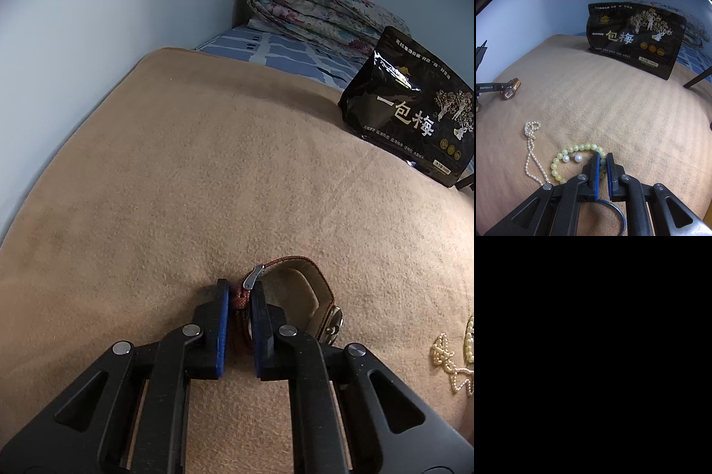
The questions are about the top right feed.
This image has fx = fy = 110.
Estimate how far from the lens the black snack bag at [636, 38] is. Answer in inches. 7.6 in
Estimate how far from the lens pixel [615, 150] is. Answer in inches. 5.0 in
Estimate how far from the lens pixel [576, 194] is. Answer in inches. 2.3 in
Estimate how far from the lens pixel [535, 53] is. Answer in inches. 13.2 in
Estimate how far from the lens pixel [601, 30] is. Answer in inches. 8.8 in
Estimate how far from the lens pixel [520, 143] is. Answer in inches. 5.5 in
